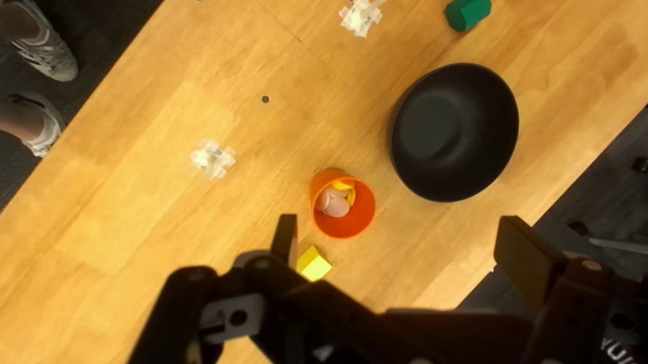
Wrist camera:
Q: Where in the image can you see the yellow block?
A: 314,264
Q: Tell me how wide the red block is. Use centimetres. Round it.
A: Red block not visible.
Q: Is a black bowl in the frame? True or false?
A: True.
